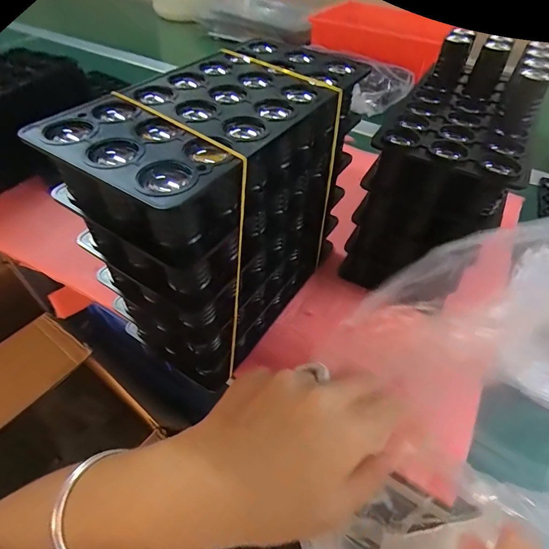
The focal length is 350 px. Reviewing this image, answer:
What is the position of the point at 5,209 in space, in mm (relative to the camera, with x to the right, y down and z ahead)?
(-316, -77, 408)

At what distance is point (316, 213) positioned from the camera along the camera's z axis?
0.287m

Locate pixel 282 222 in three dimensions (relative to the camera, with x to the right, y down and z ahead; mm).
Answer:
(6, -36, 241)

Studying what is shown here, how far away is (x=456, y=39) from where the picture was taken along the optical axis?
291 mm

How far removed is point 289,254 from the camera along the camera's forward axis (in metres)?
0.281

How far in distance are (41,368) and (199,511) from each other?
3.015ft

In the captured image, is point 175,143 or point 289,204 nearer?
point 175,143

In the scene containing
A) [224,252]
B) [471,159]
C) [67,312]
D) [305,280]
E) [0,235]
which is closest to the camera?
[224,252]

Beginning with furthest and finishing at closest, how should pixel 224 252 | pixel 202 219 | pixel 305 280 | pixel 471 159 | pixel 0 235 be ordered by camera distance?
1. pixel 0 235
2. pixel 305 280
3. pixel 471 159
4. pixel 224 252
5. pixel 202 219

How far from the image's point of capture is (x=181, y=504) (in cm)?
16.1

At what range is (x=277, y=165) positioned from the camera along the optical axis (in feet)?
0.657

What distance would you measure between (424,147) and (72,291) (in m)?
0.494

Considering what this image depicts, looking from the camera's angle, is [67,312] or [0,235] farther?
[67,312]

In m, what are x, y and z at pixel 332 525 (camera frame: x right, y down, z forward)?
(0.029, 0.126, 0.174)

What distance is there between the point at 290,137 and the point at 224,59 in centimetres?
8.7

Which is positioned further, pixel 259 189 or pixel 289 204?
pixel 289 204

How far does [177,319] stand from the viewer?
219 millimetres

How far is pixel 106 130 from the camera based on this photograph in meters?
0.169

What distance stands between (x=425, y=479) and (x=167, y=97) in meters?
0.265

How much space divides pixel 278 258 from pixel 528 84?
0.715 ft

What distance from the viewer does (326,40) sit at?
713mm

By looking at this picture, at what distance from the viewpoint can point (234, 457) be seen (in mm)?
165

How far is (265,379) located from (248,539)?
72 millimetres
